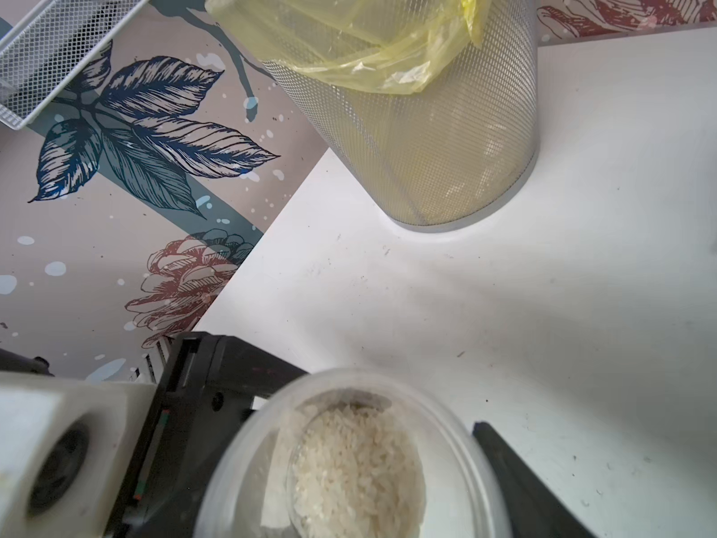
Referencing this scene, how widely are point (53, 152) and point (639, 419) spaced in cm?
71.3

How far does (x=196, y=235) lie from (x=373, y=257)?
14.88 inches

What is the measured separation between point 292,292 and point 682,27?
1.904 ft

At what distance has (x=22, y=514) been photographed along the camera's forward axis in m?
0.063

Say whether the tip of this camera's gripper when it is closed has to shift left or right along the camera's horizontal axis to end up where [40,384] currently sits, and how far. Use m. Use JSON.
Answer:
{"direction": "left", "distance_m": 0.072}

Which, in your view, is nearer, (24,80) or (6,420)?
(6,420)

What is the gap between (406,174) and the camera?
0.297 metres

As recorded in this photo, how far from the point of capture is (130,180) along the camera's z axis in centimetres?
49.4

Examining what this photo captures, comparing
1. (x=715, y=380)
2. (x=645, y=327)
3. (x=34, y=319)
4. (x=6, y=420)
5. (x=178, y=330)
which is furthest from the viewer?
(x=178, y=330)

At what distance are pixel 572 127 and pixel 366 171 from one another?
0.815ft

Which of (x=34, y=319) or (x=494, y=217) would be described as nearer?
(x=494, y=217)

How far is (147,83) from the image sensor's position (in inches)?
18.36

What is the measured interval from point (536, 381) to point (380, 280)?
196 mm

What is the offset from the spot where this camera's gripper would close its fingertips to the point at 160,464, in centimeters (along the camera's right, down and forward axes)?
(-8.2, 2.4, 2.8)

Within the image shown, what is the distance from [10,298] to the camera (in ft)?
1.489

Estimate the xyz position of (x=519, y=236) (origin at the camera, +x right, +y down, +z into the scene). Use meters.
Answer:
(0.170, -0.032, 0.317)

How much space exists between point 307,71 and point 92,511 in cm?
23.7

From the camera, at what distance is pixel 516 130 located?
29.9 cm

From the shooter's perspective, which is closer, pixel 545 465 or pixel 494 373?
pixel 545 465

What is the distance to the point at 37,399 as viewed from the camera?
64 millimetres

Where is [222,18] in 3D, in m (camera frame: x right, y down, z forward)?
(-0.096, -0.164, 0.210)

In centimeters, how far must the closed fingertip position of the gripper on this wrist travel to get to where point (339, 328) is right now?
29.4

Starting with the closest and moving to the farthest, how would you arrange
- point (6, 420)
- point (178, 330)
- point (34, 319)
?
point (6, 420)
point (34, 319)
point (178, 330)

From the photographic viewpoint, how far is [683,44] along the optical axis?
1.050ft

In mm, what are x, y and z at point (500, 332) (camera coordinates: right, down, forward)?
(135, 56, 285)

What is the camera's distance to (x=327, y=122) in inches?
10.63

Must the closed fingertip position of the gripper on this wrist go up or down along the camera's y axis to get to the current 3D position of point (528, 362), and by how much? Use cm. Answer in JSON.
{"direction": "down", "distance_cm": 2.6}
